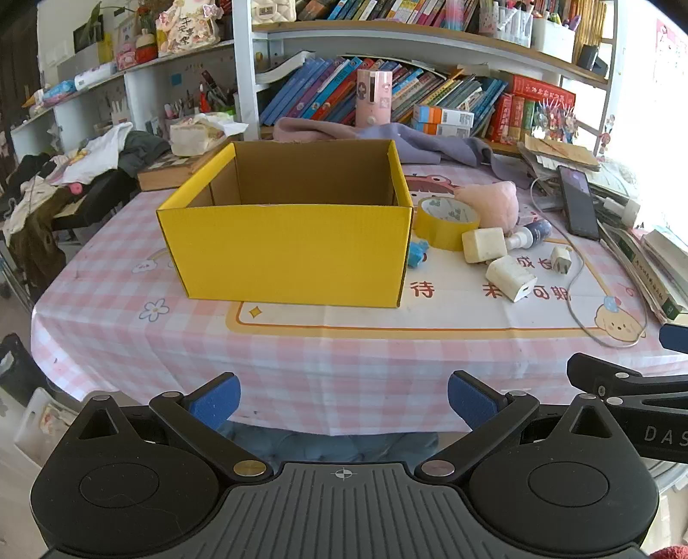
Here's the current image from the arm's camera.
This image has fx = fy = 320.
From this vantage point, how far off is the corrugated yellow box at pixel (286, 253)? 28.1 cm
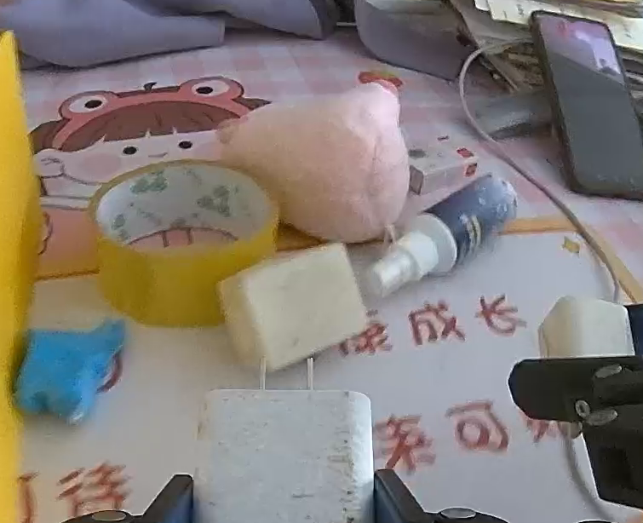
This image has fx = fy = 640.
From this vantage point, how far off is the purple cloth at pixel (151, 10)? 51.3 cm
